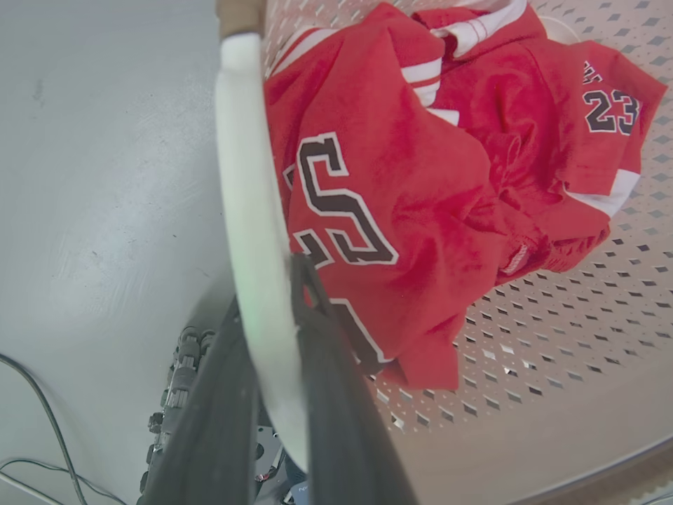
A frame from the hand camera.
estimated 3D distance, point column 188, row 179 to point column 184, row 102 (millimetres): 80
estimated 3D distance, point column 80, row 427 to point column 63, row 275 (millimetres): 228
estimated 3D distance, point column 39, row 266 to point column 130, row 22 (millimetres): 281
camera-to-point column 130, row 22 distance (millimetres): 294
